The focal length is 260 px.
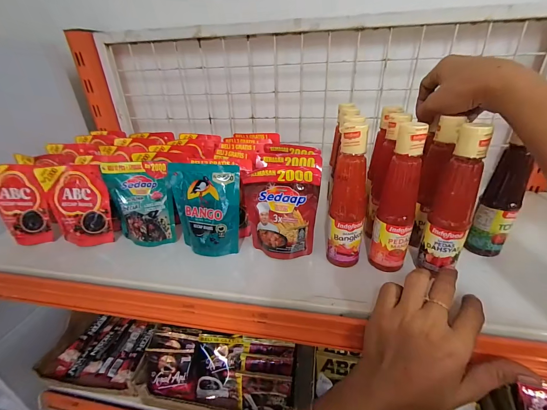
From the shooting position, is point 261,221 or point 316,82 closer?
point 261,221

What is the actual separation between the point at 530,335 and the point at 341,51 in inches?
19.73

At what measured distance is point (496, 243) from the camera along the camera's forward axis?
1.068 ft

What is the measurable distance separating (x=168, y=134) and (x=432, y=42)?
0.505 metres

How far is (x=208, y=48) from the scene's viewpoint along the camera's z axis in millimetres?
530

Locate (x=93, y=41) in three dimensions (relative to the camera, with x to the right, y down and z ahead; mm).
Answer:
(-377, -343, 550)

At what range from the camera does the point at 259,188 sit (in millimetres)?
319

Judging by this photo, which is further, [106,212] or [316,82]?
[316,82]

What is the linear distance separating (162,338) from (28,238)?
27.1 cm

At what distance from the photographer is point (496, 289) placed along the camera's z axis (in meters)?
0.278

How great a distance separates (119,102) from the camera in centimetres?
60.1

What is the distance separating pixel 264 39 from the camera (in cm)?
53.8

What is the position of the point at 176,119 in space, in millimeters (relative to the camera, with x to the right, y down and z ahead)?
(-236, -209, 640)

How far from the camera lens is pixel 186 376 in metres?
0.449

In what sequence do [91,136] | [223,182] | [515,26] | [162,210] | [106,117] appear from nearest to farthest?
[223,182] < [162,210] < [515,26] < [91,136] < [106,117]

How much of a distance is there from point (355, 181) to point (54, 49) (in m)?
0.651

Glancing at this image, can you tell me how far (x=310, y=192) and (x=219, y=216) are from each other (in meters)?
0.115

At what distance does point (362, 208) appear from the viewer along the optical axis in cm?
28.5

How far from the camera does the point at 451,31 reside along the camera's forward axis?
0.445 metres

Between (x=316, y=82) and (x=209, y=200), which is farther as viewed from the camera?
(x=316, y=82)

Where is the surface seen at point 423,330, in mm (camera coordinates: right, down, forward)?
(122, 102, 214)

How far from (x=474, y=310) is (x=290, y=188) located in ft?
0.677

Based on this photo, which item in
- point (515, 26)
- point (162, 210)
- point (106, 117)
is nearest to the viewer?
point (162, 210)
